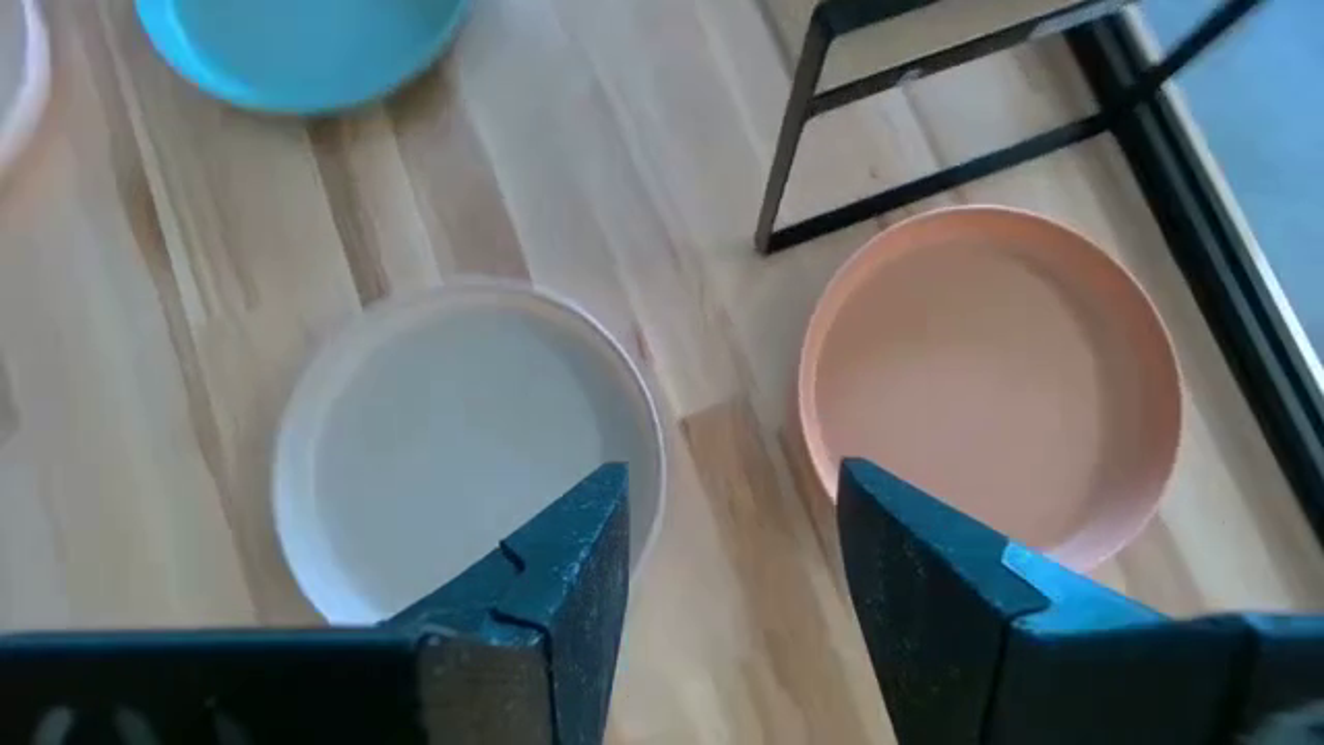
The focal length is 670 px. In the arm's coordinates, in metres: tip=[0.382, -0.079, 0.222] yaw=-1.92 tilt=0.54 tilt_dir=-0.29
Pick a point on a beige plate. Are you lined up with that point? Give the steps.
Beige plate: at (449, 443)
Spot straight below the gripper: (711, 492)
Offset right in the picture ≈ -0.132 m
Offset up in the picture ≈ 0.023 m
Picture right, in the arm's axes = (cos(yaw), sin(yaw)) = (cos(-1.92), sin(-1.92)) = (-0.342, -0.940)
Picture up, in the arm's axes = (-sin(yaw), cos(yaw)) = (0.940, -0.342)
Move = offset right * picture right + offset up * picture up = -0.132 * (-0.342, -0.940) + 0.023 * (0.940, -0.342) = (0.067, 0.116) m
Goal = tip + move = (0.382, -0.079) + (0.067, 0.116) = (0.449, 0.037) m
Length of the move = sqrt(0.067^2 + 0.116^2) = 0.134 m
Lined up (within 0.02 m)? 0.134 >= 0.02, so no
